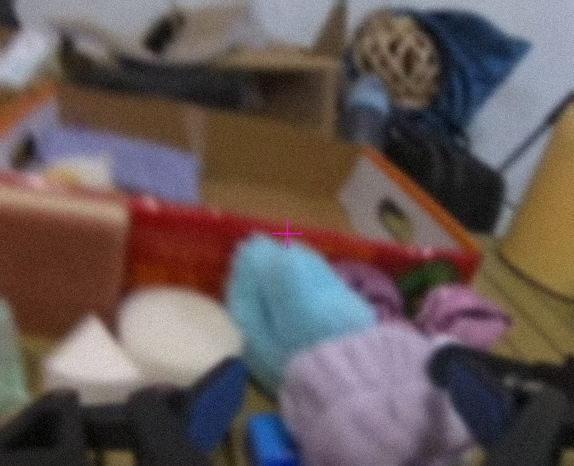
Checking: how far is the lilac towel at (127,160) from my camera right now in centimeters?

36cm

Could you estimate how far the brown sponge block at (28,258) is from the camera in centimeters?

19cm

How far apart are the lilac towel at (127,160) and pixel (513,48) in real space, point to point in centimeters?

84cm

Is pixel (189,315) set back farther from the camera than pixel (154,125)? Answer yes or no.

No

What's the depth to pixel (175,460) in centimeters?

7cm

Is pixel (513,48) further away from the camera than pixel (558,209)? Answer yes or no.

Yes

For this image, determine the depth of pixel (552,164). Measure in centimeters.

45cm

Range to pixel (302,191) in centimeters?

48cm

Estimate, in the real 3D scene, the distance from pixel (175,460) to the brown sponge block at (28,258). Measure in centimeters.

15cm

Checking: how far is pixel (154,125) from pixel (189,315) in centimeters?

26cm

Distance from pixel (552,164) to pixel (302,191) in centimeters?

28cm

